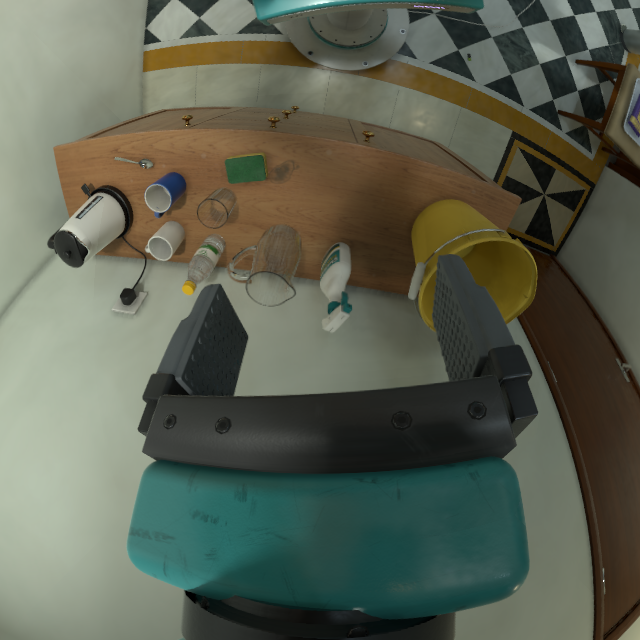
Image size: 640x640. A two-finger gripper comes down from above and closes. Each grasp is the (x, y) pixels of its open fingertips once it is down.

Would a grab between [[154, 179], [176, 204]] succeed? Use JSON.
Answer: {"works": true}

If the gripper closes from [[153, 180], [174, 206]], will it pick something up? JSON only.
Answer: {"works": true}

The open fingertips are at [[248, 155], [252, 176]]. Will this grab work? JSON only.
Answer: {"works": false, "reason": "too_narrow"}

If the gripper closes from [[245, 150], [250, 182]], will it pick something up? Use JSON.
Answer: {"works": true}

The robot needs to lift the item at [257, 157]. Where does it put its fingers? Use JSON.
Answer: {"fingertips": [[243, 149], [252, 182]]}

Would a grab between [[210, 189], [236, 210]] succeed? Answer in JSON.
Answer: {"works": true}

